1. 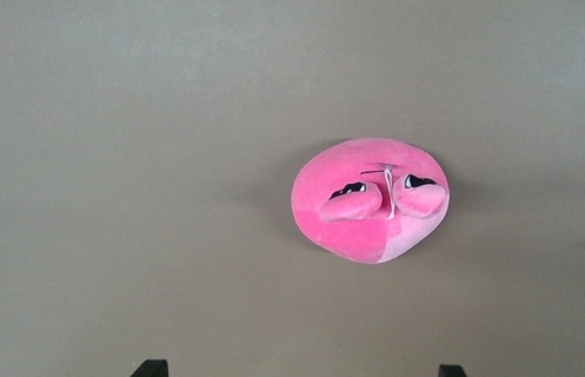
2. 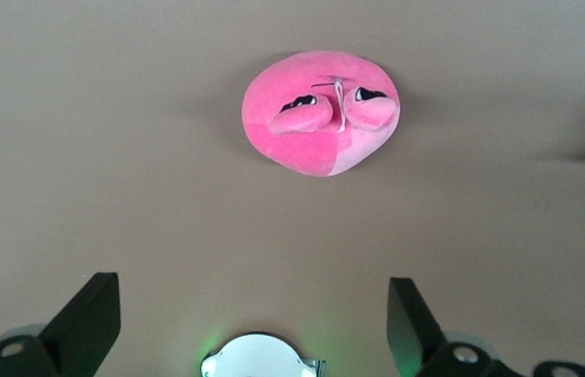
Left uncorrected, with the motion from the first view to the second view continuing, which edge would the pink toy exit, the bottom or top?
Top
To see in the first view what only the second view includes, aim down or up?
Down
